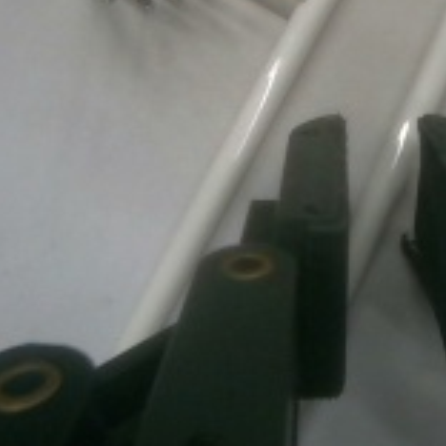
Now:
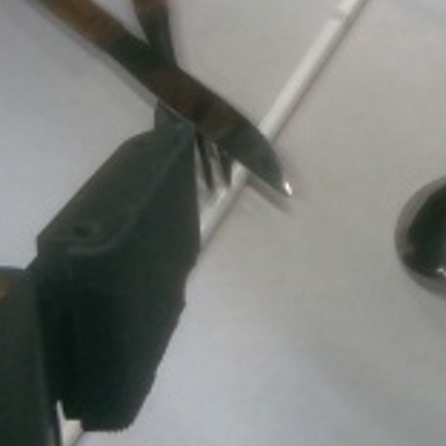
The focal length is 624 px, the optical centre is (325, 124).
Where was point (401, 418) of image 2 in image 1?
out of view
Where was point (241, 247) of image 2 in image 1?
[229, 86]
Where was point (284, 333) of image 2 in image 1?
hidden
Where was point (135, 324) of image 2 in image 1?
on the gripper
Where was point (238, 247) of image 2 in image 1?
[224, 86]
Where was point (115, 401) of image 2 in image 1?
on the gripper
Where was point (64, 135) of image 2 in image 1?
out of view
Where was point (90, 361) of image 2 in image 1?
on the gripper
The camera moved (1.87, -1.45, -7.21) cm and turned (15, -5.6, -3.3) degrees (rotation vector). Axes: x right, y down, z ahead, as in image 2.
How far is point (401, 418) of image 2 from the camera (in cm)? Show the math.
In image 1: out of view, so can't triangulate
Depth by eye ≈ 16.1 cm
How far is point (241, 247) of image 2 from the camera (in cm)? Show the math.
In image 1: (229, 86)
Lens distortion: small
Without the rotation = (229, 86) rotated by (-15, 5.6, 3.3) degrees = (287, 247)
Disparity in x = 287 − 241 = 46 px
Pixels from centre = 287 − 325 = -38 px
Depth = (focal length × move right − pixels from centre × move ahead) / disparity = (624 × 1.87 − (-38) × (-7.21)) / 46 = (1166.88 − 273.98) / 46 = 892.9 / 46 = 19.4 cm
